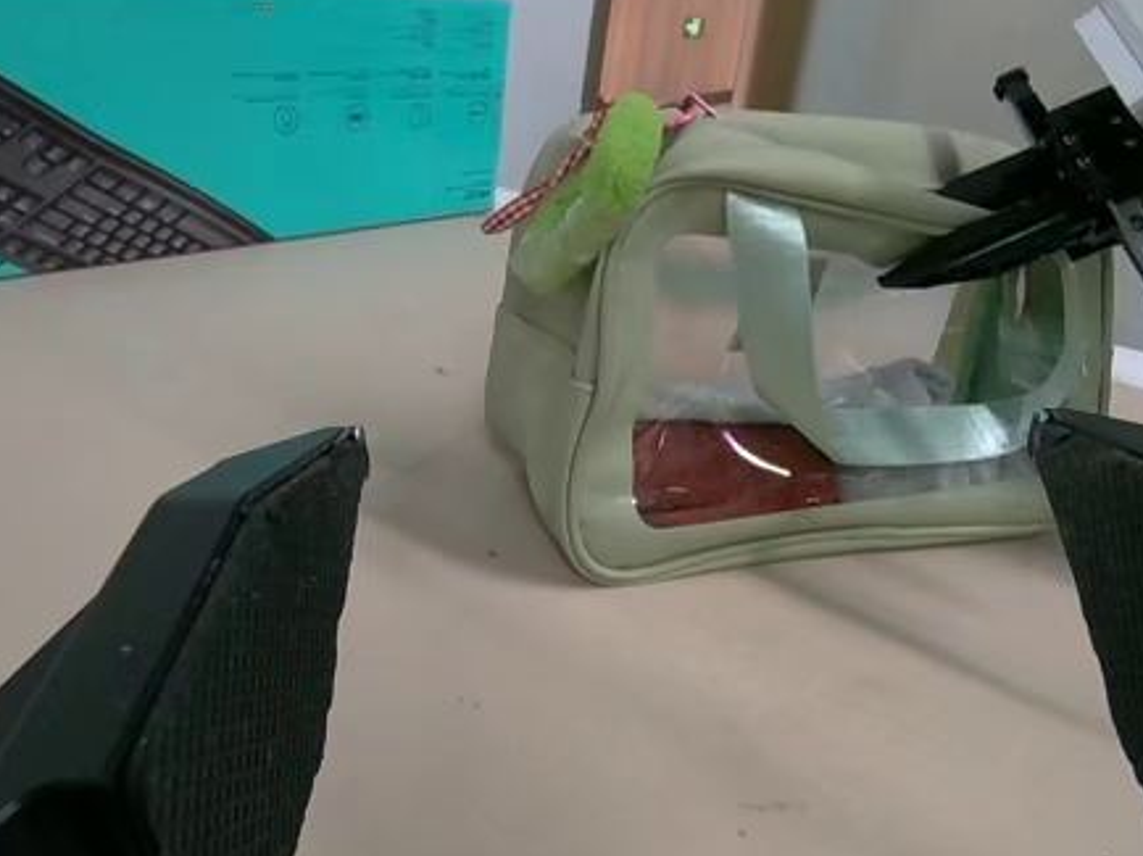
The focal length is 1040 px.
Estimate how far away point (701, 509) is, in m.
0.376
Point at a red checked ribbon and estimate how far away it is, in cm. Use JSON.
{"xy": [691, 109], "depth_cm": 35.8}
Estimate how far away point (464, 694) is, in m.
0.312
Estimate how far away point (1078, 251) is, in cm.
39.5
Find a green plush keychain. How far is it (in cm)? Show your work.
Location: (591, 206)
Edge pixels: (532, 285), (656, 109)
Apparent span = sqrt((656 - 532)^2 + (285 - 109)^2) = 215 px
Actual span ≈ 7.3 cm
Distance = focal length * actual span / apparent span = 1040 * 7.3 / 215 = 35.3 cm
